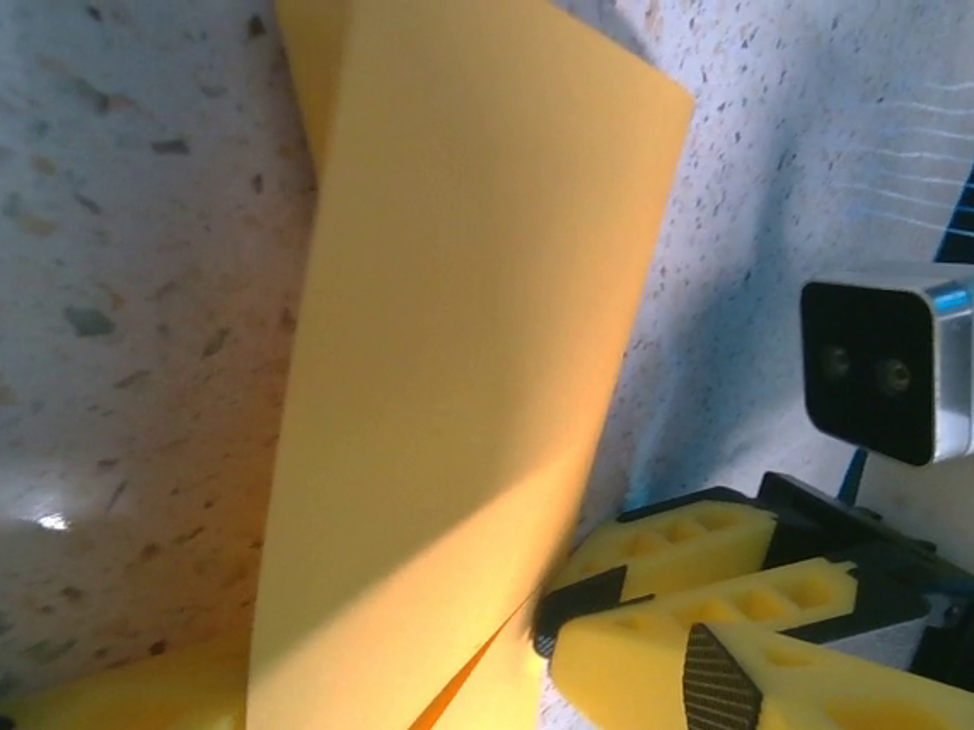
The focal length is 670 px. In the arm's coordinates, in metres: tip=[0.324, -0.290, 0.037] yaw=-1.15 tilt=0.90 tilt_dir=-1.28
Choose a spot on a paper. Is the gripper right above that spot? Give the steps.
Paper: pixel (500, 162)
Where the gripper would land: (435, 604)
Offset right in the image ≈ 0.018 m
Offset up in the image ≈ 0.061 m
Image right, in the arm's axes = (cos(yaw), sin(yaw)) = (cos(-1.15), sin(-1.15)) = (0.408, -0.913)
Image up, in the arm's axes = (-sin(yaw), cos(yaw)) = (0.913, 0.408)
Move = offset right × image right + offset up × image up = 0.018 × (0.408, -0.913) + 0.061 × (0.913, 0.408) = (0.063, 0.008) m
Target = tip + move = (0.324, -0.290) + (0.063, 0.008) = (0.387, -0.282) m
Distance to move = √(0.063² + 0.008²) = 0.064 m
Lined up (within 0.02 m)? 0.064 ≥ 0.02, so no
